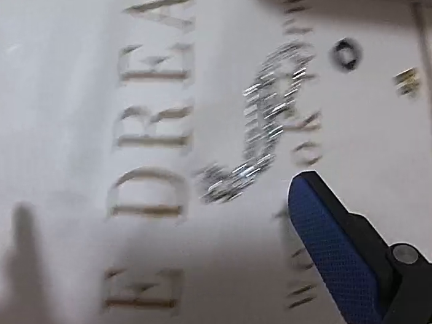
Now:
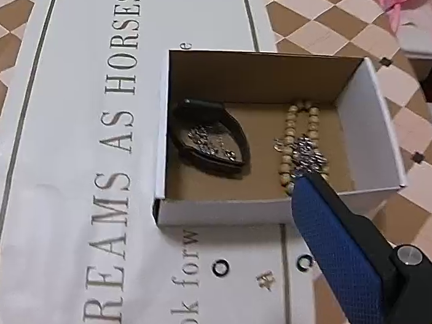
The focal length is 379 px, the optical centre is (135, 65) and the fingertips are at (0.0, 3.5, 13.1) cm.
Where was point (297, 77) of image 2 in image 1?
out of view
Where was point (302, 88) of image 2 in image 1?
out of view
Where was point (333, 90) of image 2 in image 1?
out of view
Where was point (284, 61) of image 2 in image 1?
out of view
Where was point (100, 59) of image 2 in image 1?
out of view
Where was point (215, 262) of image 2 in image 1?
[336, 44]
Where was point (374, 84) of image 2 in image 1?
out of view
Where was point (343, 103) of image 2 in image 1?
out of view
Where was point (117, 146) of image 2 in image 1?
out of view
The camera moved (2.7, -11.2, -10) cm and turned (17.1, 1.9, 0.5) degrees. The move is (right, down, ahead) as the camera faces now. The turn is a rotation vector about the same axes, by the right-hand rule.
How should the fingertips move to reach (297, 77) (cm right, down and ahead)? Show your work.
Same point in image 1: out of view, so can't triangulate
Depth by eye ≈ 30.6 cm
Right of the camera ≈ 13.9 cm
Down from the camera ≈ 1.0 cm
From the fingertips = (right, down, depth) - fingertips = (13.9, 1.0, 30.6) - (0.0, 3.5, 13.1) = (13.9, -2.5, 17.5) cm
If I closed now, would that point be between the fingertips? no
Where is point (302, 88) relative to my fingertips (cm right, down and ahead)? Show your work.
Same point in image 1: out of view, so can't triangulate
Depth by eye ≈ 31.8 cm
Right of the camera ≈ 15.1 cm
Down from the camera ≈ 2.1 cm
From the fingertips = (right, down, depth) - fingertips = (15.1, 2.1, 31.8) - (0.0, 3.5, 13.1) = (15.1, -1.4, 18.7) cm
If I closed now, would that point be between the fingertips? no
